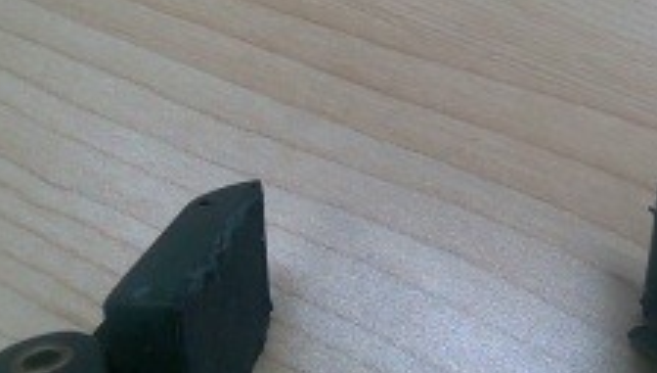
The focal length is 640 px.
Operator: Point [236, 98]: more than 0.3 m from the lens or not?
Robot: Nope
Operator: How much distance separates the camera from point [376, 113]? Use m.
Robot: 0.128
Operator: What's the range from the camera to point [233, 66]? Use m.
Robot: 0.138
Operator: Camera distance of point [274, 180]? Use m.
Robot: 0.123
Operator: Checking: how far is point [63, 142] from my camera right now? Use m.
Robot: 0.132
Operator: Guess how far point [403, 236] is from the lens. Use m.
Robot: 0.114
Operator: Compute the depth of point [153, 77] in camera coordinates. Use m.
Robot: 0.139
